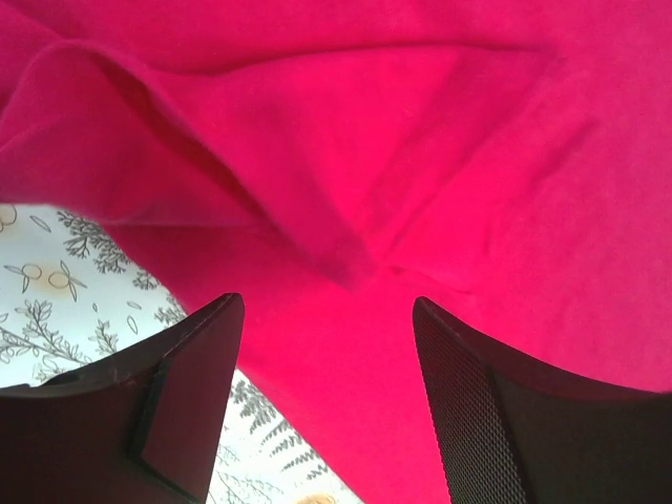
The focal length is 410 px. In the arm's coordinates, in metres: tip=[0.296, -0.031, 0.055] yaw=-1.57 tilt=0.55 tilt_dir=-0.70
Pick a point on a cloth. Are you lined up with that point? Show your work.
Cloth: at (326, 160)
Where the gripper would land: (292, 259)
Gap right in the image: about 0.015 m
Gap up in the image: about 0.044 m
Image right, in the arm's axes = (cos(yaw), sin(yaw)) = (cos(-1.57), sin(-1.57)) = (0.001, -1.000)
Image up, in the arm's axes = (-sin(yaw), cos(yaw)) = (1.000, 0.001)
Move = gap right * image right + gap up * image up = 0.015 * (0.001, -1.000) + 0.044 * (1.000, 0.001) = (0.044, -0.015) m
Target = tip + move = (0.296, -0.031) + (0.044, -0.015) = (0.340, -0.046) m
Distance to move = sqrt(0.044^2 + (-0.015)^2) = 0.046 m
Lined up (within 0.02 m)? 0.046 >= 0.02, so no
